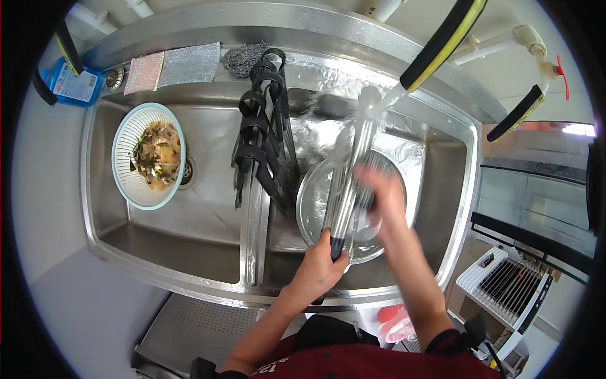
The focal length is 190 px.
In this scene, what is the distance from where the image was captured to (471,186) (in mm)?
408

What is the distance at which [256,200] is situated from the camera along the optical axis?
34.2 cm

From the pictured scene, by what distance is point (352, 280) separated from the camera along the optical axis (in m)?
0.49

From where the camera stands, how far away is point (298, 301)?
0.788ft

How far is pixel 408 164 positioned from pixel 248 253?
552mm

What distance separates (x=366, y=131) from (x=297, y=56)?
0.694 feet

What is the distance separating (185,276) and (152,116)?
1.503 ft

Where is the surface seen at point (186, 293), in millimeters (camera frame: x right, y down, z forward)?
(-285, 248, 343)

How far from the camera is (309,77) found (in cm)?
31.9

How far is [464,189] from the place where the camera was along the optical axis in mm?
412

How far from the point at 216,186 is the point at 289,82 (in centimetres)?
37.5

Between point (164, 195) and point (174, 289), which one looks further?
point (164, 195)

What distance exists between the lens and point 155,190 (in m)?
0.47

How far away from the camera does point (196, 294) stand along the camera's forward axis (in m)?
0.34

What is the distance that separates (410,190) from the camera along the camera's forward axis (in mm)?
601

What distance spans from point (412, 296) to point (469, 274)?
127.2 cm

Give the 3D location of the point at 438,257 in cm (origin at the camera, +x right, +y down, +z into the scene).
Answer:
(40.1, 21.1, 46.2)

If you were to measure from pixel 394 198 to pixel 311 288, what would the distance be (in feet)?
0.54

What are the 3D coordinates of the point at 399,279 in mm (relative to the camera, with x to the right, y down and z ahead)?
(142, 140, 250)
